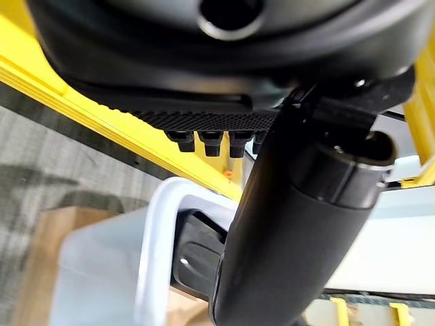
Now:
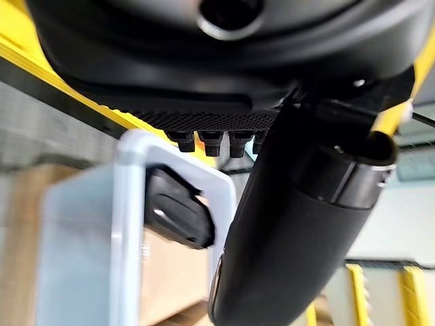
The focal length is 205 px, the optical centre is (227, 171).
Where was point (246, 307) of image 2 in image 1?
moved
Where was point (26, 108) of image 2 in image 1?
[59, 147]
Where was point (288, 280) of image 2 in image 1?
on the gripper
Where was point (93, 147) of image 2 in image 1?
[122, 182]
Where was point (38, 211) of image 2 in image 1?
[59, 261]
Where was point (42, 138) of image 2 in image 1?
[73, 177]
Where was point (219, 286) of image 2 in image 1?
on the gripper
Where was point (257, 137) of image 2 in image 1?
on the gripper
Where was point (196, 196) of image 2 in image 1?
hidden
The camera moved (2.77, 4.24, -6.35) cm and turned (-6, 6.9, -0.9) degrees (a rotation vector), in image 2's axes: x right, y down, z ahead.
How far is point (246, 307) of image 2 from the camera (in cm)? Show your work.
In image 1: it moved, so can't triangulate
Depth ≈ 8.6 cm
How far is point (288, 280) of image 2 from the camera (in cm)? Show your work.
In image 1: it moves with the camera, so can't triangulate
Depth ≈ 8.2 cm
